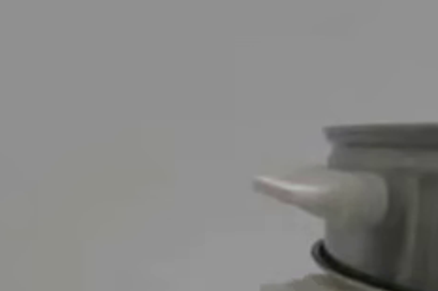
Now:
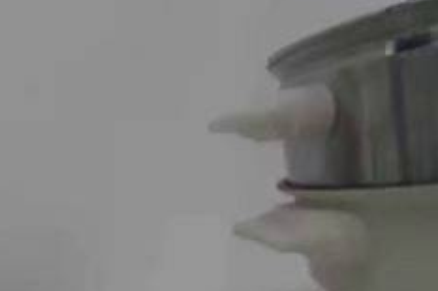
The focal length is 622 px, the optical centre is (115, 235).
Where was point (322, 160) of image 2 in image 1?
[364, 249]
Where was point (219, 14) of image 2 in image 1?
[276, 39]
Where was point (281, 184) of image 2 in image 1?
[316, 251]
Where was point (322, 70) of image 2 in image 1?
[380, 160]
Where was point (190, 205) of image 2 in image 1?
[216, 227]
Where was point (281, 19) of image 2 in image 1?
[338, 54]
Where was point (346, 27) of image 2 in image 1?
[413, 128]
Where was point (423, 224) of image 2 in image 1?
out of view
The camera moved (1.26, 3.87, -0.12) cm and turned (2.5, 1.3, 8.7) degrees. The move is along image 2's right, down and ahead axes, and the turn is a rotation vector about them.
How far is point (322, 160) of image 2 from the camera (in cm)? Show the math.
Same point in image 1: (364, 249)
Lens distortion: small
Without the rotation = (364, 249) rotated by (-2.5, -1.3, -8.7) degrees = (349, 239)
Parallax in y = 239 − 160 = 79 px
Pixels from centre = 239 − 235 = 4 px
Depth = (focal length × move down − pixels from centre × move ahead) / parallax = (622 × 3.87 − 4 × (-0.12)) / 79 = (2407.14 − (-0.48)) / 79 = 2407.62 / 79 = 30.5 cm
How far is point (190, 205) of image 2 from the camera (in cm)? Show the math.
Same point in image 1: (216, 227)
Lens distortion: small
Without the rotation = (216, 227) rotated by (-2.5, -1.3, -8.7) degrees = (201, 240)
Parallax in y = 240 − 205 = 35 px
Pixels from centre = 240 − 235 = 5 px
Depth = (focal length × move down − pixels from centre × move ahead) / parallax = (622 × 3.87 − 5 × (-0.12)) / 35 = (2407.14 − (-0.6)) / 35 = 2407.74 / 35 = 68.8 cm
